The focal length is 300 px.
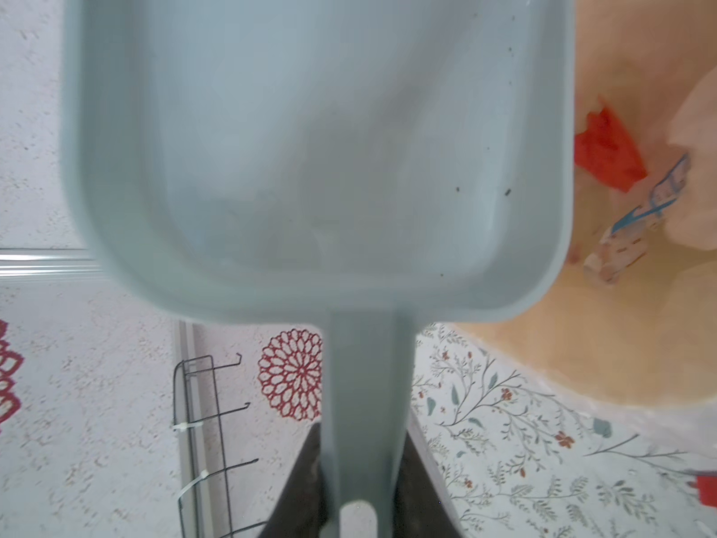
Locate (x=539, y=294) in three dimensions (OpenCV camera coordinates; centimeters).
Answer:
(4.9, 0.7, 8.3)

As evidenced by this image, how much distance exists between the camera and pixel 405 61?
90 mm

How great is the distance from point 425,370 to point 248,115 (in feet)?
1.745

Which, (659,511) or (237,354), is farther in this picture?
(237,354)

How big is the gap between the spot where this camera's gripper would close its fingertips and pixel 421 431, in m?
0.528

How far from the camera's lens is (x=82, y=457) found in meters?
0.384

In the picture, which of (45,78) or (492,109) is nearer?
(492,109)

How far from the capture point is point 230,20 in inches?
2.83

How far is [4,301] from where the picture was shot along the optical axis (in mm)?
436

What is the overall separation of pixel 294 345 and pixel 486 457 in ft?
1.238

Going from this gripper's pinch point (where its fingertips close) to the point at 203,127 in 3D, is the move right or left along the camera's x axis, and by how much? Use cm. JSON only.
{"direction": "left", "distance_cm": 3.6}

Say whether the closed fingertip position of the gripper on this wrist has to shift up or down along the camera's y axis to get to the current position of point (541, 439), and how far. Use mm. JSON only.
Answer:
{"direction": "down", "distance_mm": 152}

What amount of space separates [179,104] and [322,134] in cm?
3.5

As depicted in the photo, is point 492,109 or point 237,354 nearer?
point 492,109

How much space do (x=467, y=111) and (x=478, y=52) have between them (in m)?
0.018

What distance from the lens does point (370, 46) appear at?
8.5 centimetres

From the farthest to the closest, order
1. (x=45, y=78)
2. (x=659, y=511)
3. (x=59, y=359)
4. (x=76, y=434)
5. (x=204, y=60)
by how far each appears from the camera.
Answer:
(x=59, y=359) > (x=76, y=434) > (x=45, y=78) > (x=659, y=511) > (x=204, y=60)

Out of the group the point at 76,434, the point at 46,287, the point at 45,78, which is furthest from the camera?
the point at 46,287

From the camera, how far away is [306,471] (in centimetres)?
7.4

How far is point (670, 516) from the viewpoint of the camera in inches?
11.54

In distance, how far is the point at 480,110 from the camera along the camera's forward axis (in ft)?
0.327

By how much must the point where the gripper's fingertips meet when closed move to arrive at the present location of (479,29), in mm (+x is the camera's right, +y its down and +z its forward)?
(41, -123, 3)

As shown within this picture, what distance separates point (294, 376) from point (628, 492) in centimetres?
48.1

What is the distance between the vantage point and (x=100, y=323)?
47.6 centimetres

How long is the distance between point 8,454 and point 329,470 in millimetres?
527

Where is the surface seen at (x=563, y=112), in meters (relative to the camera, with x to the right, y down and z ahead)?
(0.063, -0.045, 0.092)

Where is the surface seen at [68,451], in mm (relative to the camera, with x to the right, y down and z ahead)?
(-368, 218, 381)
